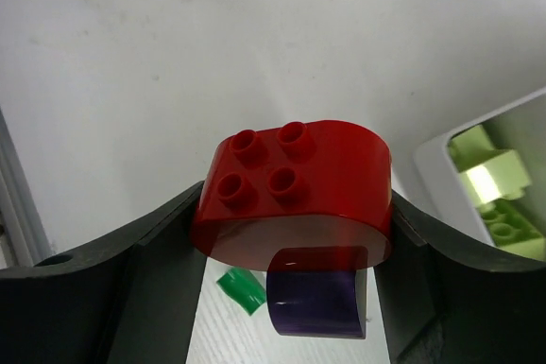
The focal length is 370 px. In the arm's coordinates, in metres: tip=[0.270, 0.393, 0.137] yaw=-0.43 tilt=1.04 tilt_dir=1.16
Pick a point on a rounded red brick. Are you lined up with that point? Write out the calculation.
Rounded red brick: pixel (292, 184)
Spot straight below the gripper: (290, 187)
Error right in the picture ≈ 0.005 m
Error up in the picture ≈ -0.001 m
Picture right, in the arm's axes = (cos(yaw), sin(yaw)) = (cos(-0.43), sin(-0.43)) = (0.909, -0.417)
Picture up, in the arm's axes = (-sin(yaw), cos(yaw)) = (0.417, 0.909)
Move = error right × picture right + error up × picture up = 0.005 × (0.909, -0.417) + (-0.001) × (0.417, 0.909) = (0.004, -0.003) m
New position = tip + move = (0.270, 0.393) + (0.004, -0.003) = (0.274, 0.390) m
Distance to move = √(0.004² + (-0.003)²) = 0.005 m
Lined up (within 0.02 m)? 0.005 < 0.02, so yes
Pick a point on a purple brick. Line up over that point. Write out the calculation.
Purple brick: pixel (315, 289)
Spot straight below the gripper: (290, 187)
Error right in the picture ≈ 0.011 m
Error up in the picture ≈ -0.033 m
Picture right, in the arm's axes = (cos(yaw), sin(yaw)) = (cos(-0.43), sin(-0.43)) = (0.909, -0.417)
Picture up, in the arm's axes = (-sin(yaw), cos(yaw)) = (0.417, 0.909)
Move = error right × picture right + error up × picture up = 0.011 × (0.909, -0.417) + (-0.033) × (0.417, 0.909) = (-0.004, -0.035) m
New position = tip + move = (0.270, 0.393) + (-0.004, -0.035) = (0.266, 0.358) m
Distance to move = √((-0.004)² + (-0.035)²) = 0.035 m
Lined up already (within 0.02 m)? 0.035 ≥ 0.02, so no
